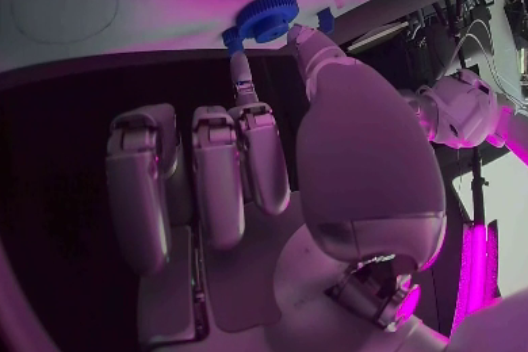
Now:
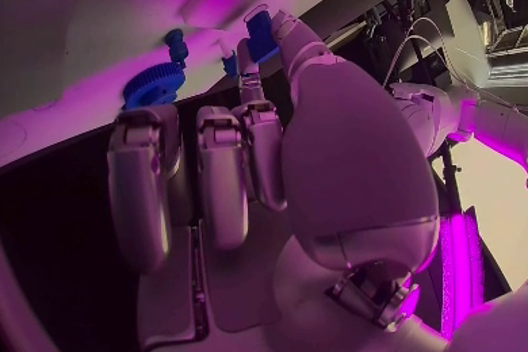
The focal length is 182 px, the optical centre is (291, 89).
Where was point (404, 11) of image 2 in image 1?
[452, 17]
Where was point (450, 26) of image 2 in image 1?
[490, 44]
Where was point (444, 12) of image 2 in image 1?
[486, 29]
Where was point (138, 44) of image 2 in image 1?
out of view
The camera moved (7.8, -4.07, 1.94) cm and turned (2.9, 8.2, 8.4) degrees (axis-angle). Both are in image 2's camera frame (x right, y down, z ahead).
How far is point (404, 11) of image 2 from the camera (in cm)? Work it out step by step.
In image 1: (452, 17)
Lens distortion: too large to triangulate
Depth by eye ≈ 64.0 cm
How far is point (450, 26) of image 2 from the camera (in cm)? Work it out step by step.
In image 1: (490, 44)
Lens distortion: too large to triangulate
Depth by eye ≈ 103.1 cm
